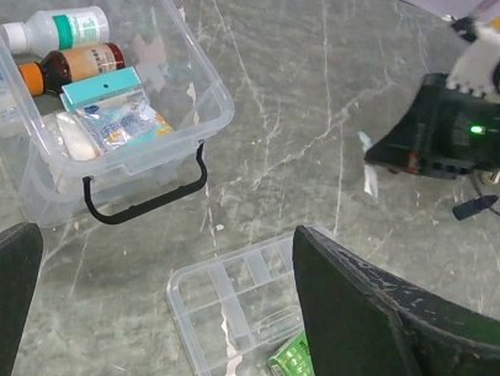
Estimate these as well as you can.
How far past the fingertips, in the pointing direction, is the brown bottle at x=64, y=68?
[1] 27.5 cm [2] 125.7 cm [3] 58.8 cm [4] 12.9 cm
1
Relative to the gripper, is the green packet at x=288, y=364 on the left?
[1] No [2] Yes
1
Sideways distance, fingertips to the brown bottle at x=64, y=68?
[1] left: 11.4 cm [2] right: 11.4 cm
1
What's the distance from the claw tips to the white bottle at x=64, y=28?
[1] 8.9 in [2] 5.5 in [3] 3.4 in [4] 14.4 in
4
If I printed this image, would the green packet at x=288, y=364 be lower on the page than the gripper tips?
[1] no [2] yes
2
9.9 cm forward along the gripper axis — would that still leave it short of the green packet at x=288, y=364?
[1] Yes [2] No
2
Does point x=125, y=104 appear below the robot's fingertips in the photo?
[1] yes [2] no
2
